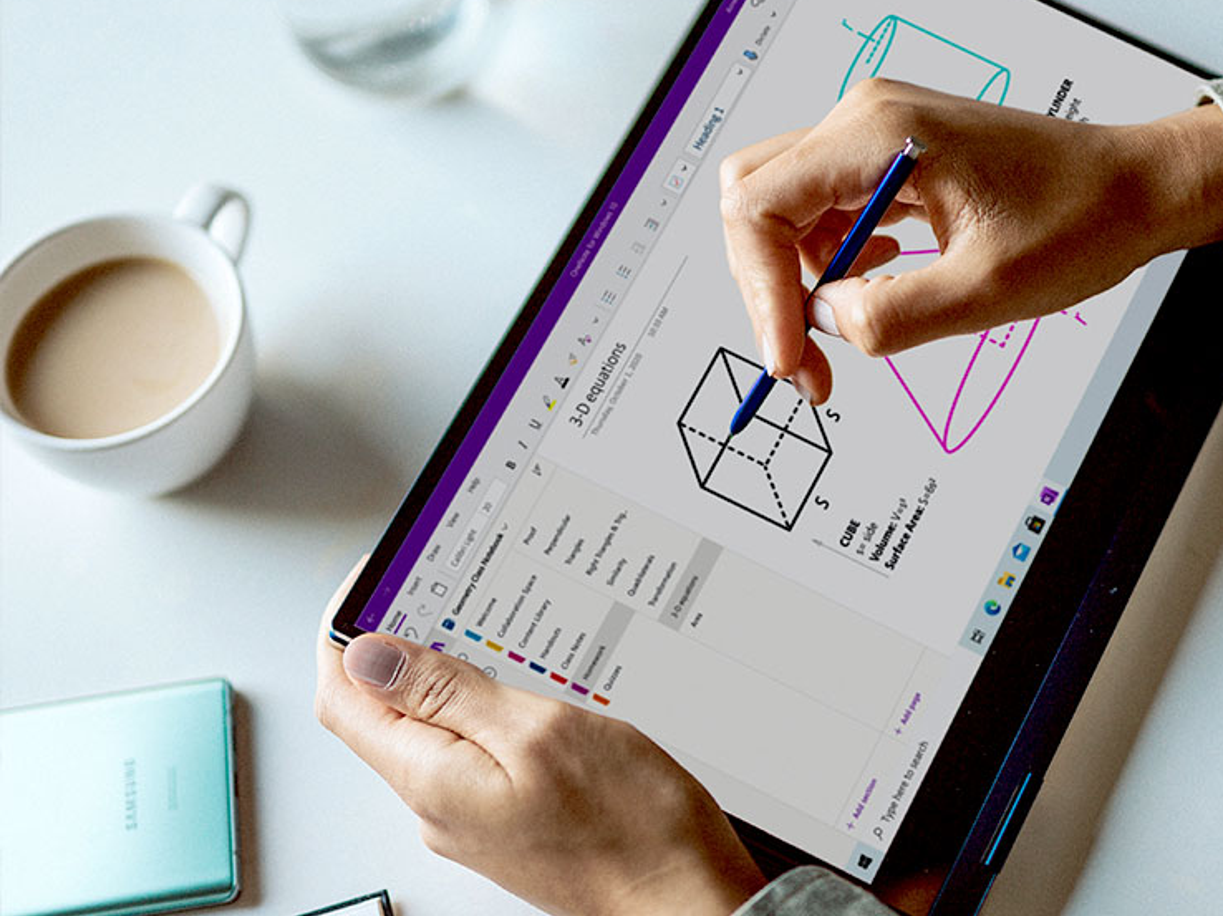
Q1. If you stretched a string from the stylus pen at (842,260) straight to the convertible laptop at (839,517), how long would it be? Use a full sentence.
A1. The segment joining the stylus pen at (842,260) and the convertible laptop at (839,517) has a length of 78 mm.

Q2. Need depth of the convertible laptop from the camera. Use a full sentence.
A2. The camera sees the convertible laptop at a depth of 701 mm.

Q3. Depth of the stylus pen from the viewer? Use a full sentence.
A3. Relative to the camera, the stylus pen sits at a depth of 686 mm.

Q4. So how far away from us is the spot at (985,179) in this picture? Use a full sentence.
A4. The camera depth at the spot at (985,179) is 697 mm.

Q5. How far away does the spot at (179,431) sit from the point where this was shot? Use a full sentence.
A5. The range from the camera to the spot at (179,431) is 716 mm.

